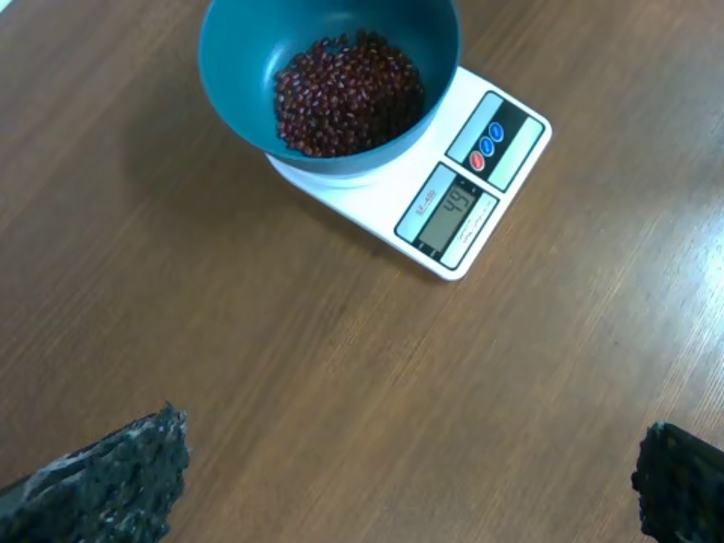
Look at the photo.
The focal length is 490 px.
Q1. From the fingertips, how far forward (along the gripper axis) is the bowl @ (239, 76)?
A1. About 29.8 cm.

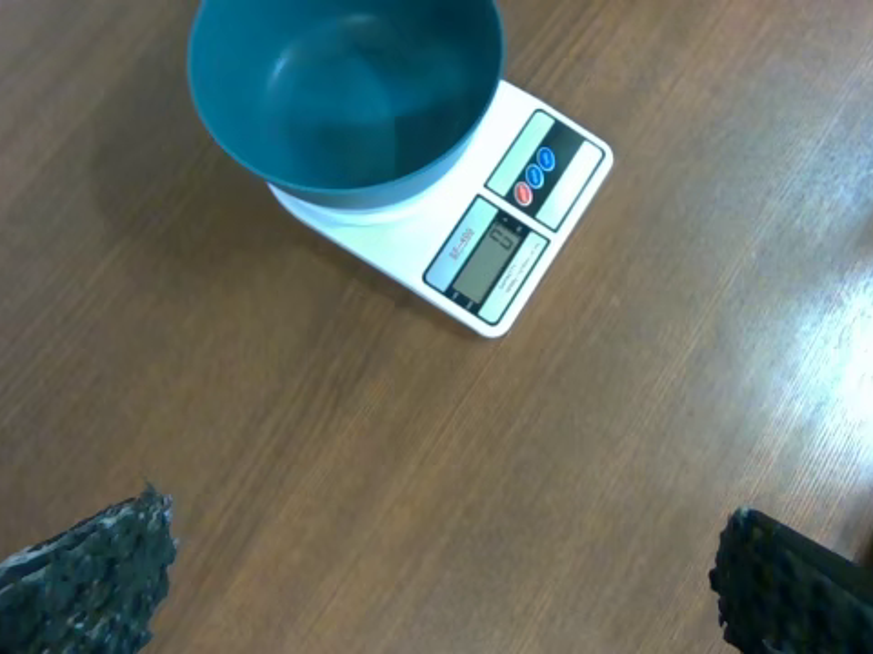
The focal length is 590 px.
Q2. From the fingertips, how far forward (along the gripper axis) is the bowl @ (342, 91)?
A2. About 33.3 cm.

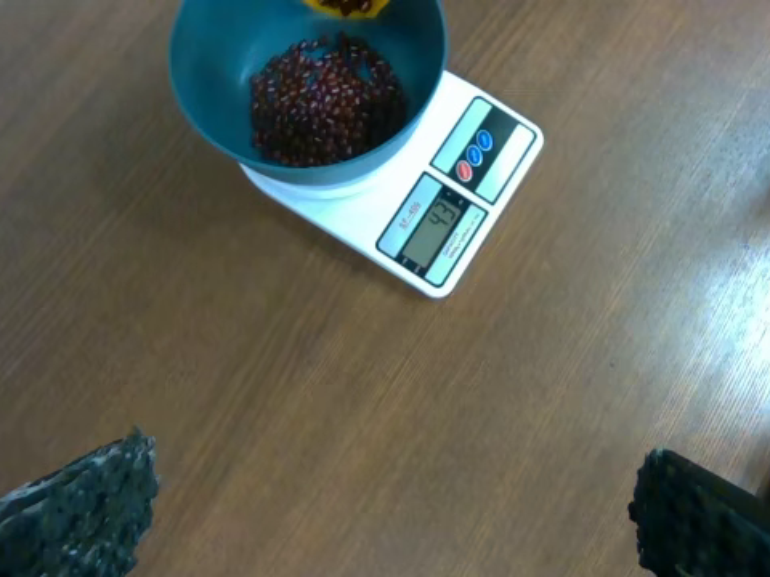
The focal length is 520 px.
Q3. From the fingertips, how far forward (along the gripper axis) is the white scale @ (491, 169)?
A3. About 31.3 cm.

